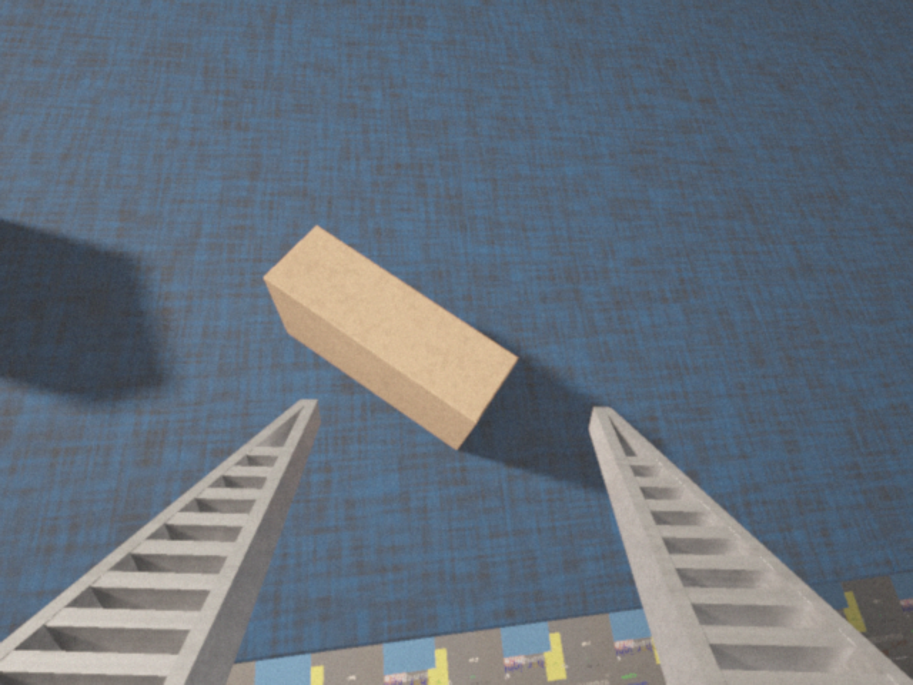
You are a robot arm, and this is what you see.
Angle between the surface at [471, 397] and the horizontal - 0 degrees
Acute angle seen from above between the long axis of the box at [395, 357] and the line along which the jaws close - 32 degrees
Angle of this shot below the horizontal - 66 degrees
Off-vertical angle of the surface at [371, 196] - 90 degrees
